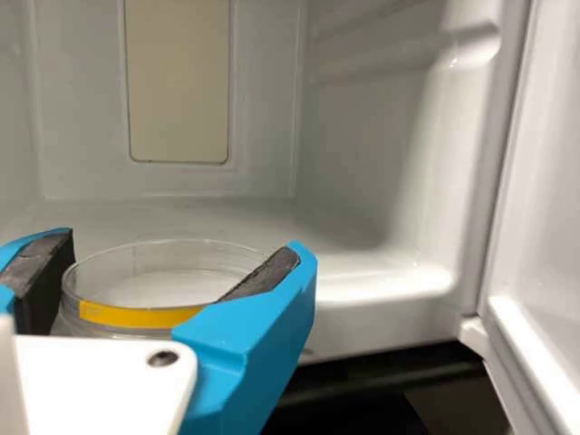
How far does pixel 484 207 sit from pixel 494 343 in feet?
0.21

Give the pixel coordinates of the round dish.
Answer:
(164, 282)

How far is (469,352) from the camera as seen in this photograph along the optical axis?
7.83 inches

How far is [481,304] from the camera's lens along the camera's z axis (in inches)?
7.72

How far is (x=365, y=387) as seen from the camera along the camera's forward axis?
0.583 feet

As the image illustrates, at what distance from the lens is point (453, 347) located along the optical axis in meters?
0.20

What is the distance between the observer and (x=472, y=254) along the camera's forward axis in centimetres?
19.9

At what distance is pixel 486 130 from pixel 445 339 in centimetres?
10.2

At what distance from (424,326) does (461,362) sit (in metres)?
0.02

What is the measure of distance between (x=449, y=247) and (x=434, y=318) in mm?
36

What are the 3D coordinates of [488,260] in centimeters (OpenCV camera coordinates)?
(9.5, 2.1, 19.6)

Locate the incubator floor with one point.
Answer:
(362, 276)

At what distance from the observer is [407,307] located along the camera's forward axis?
0.19m

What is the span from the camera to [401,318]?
0.623 feet

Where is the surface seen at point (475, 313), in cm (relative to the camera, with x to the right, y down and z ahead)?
(9.1, 4.7, 20.1)

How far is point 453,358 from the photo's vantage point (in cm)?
19.4
